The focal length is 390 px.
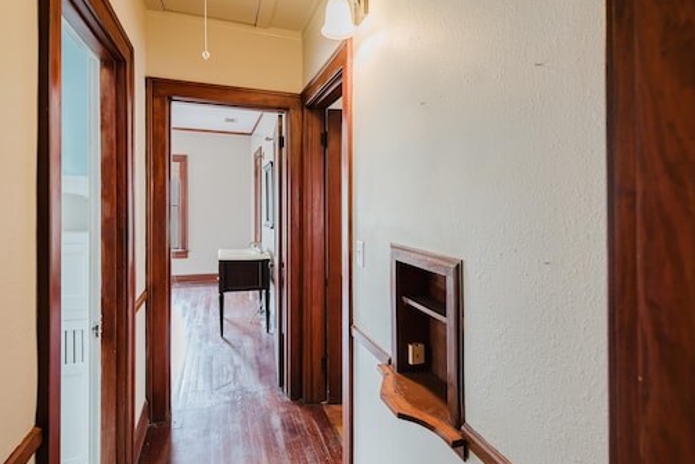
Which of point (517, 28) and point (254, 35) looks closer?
point (517, 28)

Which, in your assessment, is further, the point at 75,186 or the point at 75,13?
the point at 75,186

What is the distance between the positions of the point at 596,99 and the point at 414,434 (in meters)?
1.08

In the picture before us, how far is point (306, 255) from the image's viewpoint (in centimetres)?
270

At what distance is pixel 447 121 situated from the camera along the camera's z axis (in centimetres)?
106

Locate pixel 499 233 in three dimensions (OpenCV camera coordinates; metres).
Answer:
(0.33, 0.00, 0.87)

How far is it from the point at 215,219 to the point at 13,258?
22.1 feet

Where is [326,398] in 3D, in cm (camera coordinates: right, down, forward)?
(-16, 122, 281)

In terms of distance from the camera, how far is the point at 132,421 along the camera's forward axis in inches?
77.0

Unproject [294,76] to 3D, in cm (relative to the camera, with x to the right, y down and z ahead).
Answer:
(-38, -110, 274)

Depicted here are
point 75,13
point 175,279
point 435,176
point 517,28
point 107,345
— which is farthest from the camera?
point 175,279

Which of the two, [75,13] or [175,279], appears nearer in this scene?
[75,13]

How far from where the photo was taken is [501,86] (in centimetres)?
86

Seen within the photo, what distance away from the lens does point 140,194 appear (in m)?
2.23

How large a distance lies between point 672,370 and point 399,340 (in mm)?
878

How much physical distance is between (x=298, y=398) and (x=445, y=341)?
1.87 metres

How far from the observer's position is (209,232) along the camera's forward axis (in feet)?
23.9

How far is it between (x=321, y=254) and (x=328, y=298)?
12.7 inches

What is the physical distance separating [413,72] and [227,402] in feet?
8.50

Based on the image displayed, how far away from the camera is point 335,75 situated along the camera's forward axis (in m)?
2.06

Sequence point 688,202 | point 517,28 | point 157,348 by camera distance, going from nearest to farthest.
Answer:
point 688,202, point 517,28, point 157,348

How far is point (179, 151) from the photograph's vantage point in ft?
23.0

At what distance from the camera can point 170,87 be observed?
7.97 ft
